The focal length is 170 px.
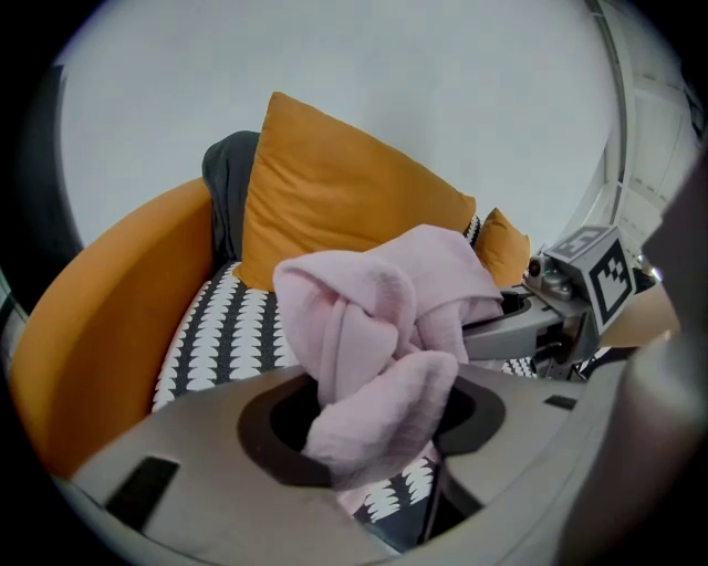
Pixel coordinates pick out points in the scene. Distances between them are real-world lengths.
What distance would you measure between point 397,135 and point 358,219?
0.328 m

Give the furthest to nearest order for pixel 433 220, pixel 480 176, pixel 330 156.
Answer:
pixel 480 176
pixel 433 220
pixel 330 156

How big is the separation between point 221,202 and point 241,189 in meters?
0.061

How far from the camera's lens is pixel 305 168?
0.770 ft

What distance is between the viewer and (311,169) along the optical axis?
237mm

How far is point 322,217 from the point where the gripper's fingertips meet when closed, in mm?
239

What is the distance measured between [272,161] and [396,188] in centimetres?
22.4

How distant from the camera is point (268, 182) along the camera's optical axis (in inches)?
9.44

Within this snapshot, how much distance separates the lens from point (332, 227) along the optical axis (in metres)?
0.281

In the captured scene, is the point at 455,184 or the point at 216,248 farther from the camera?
the point at 455,184

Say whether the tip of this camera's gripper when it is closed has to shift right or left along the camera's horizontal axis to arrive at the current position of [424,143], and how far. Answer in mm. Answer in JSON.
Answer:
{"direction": "right", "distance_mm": 182}

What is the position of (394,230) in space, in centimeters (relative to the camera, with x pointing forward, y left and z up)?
(30.6, -6.6, 9.7)

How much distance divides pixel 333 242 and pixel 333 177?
0.112 metres

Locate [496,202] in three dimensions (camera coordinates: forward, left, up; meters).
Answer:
(0.565, -0.592, 0.342)

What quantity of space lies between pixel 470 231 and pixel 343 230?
1.729 feet

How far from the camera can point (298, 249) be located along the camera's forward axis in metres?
0.287

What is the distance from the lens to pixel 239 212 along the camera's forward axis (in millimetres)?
343

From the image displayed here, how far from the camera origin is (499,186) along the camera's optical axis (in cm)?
51.4

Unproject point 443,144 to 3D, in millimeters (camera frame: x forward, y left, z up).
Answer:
(396, -257, 424)

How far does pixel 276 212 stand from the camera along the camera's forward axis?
25.9 centimetres

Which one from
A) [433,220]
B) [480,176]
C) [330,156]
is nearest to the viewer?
[330,156]

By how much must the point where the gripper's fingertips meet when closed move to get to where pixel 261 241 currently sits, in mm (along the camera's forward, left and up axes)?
(169, 189, 127)

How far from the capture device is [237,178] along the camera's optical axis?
30.3 centimetres

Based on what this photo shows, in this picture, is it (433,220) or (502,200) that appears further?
(502,200)

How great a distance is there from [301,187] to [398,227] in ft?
0.619

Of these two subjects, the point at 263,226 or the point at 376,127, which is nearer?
the point at 263,226
